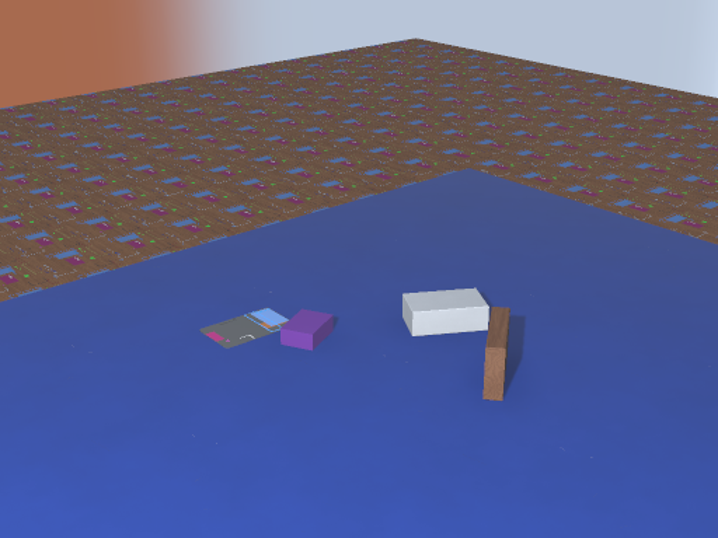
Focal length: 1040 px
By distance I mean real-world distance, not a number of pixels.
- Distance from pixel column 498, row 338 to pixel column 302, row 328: 8.1 in
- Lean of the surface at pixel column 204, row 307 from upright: 90°
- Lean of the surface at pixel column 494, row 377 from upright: 0°
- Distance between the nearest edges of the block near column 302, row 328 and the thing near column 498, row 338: 6.4 in
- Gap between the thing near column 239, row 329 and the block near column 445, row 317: 4.4 in
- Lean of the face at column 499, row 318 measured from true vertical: 89°
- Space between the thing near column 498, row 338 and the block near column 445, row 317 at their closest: 2.1 in
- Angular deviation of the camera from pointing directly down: 67°
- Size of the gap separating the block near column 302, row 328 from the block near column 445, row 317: 3.0 in
